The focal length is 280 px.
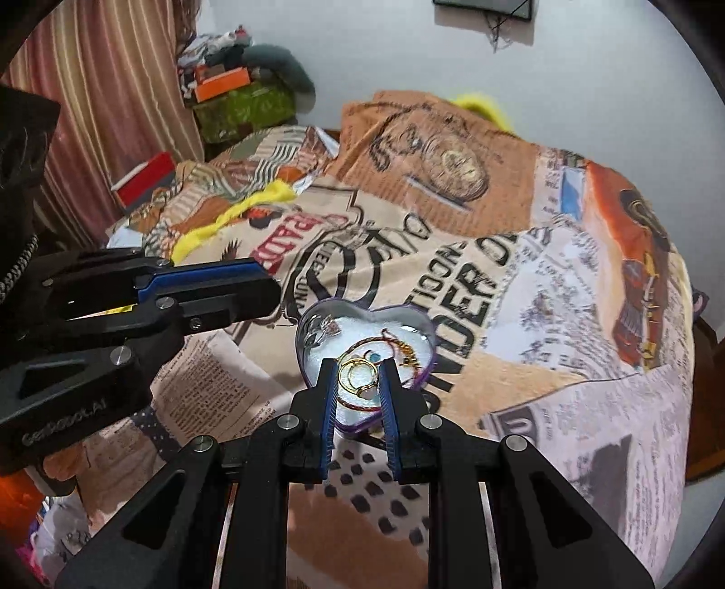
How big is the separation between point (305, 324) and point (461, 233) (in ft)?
0.940

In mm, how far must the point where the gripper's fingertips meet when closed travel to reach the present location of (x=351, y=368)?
62

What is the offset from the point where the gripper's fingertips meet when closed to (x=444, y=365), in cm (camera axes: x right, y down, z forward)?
(6.9, 1.5, 7.5)

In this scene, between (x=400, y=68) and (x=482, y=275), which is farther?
(x=400, y=68)

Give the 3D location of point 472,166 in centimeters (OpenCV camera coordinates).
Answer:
(21.0, -23.5, 42.2)

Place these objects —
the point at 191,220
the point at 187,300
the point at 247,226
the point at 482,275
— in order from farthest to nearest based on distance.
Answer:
the point at 191,220 → the point at 247,226 → the point at 482,275 → the point at 187,300

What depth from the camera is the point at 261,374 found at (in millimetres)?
213

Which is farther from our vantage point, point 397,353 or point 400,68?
point 400,68

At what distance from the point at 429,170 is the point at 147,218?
76.8 centimetres

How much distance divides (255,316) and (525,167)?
0.590m

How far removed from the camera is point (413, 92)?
0.492 metres

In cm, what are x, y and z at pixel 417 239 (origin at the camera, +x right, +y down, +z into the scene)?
(7.9, -7.4, 33.3)

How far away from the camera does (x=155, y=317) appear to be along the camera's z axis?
0.072 meters

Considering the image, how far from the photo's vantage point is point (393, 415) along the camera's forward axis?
0.278ft

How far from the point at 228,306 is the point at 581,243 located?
0.379 m

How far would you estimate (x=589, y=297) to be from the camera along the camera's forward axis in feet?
0.764

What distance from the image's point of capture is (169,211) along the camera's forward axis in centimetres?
64.4

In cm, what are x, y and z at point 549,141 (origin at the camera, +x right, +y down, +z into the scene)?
(83.9, -67.6, 83.1)

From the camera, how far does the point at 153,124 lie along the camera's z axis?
107.2 centimetres

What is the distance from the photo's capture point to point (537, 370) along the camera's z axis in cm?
17.2

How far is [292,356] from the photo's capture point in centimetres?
22.6

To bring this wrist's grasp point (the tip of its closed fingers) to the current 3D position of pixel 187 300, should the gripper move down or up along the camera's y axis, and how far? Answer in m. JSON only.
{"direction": "up", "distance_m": 0.036}

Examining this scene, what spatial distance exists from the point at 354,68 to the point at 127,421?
155.2 cm

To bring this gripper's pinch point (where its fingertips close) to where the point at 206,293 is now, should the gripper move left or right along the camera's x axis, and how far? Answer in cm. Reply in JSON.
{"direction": "left", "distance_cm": 5.5}

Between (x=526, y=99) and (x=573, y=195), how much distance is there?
760 millimetres

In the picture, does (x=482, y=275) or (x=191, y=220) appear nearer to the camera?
(x=482, y=275)

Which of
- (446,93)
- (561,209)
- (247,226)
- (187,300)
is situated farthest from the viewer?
(446,93)
